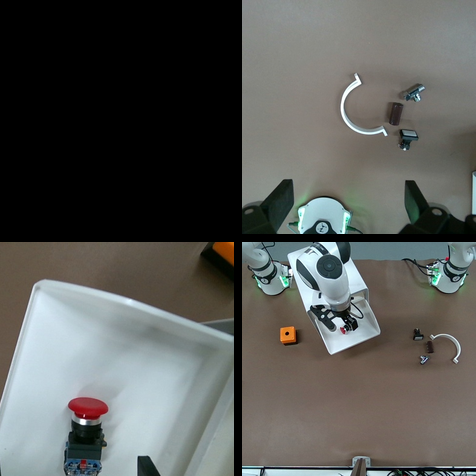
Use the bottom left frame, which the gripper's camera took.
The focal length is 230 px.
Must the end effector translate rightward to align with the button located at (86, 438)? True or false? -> true
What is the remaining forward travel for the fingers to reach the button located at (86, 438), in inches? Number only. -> 2.2
